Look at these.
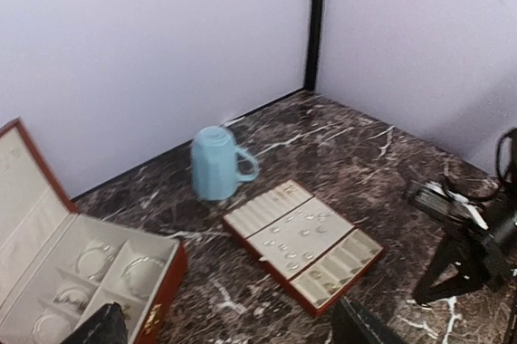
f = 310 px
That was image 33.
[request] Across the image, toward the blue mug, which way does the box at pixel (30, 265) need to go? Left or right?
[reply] Right
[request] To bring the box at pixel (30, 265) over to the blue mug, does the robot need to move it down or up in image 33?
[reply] Up
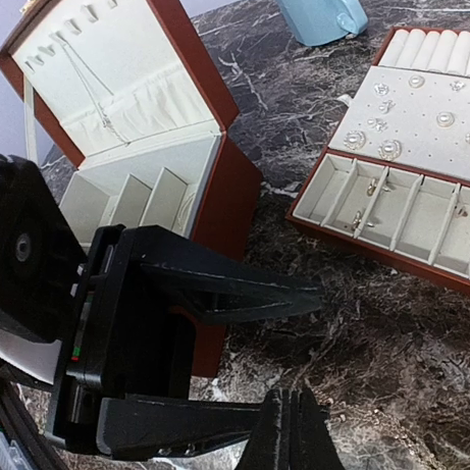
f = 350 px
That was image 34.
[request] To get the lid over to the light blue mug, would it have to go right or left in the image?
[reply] Right
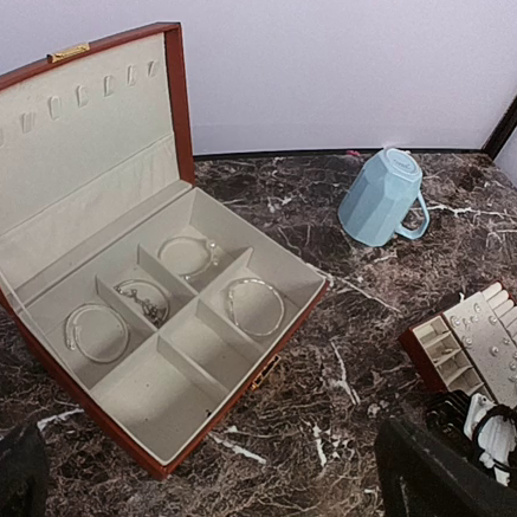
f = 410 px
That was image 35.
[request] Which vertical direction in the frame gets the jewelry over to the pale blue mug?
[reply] Up
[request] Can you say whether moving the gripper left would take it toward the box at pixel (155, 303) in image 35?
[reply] Yes
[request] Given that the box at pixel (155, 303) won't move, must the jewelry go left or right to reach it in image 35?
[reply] Left
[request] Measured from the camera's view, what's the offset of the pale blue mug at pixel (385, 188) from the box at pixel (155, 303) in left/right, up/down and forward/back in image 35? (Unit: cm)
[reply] Right: 26 cm, up: 12 cm and forward: 4 cm
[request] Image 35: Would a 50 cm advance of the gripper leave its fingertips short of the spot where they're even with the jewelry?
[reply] No
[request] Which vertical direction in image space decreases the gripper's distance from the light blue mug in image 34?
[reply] Up
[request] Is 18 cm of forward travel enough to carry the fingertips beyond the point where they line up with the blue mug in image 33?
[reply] No
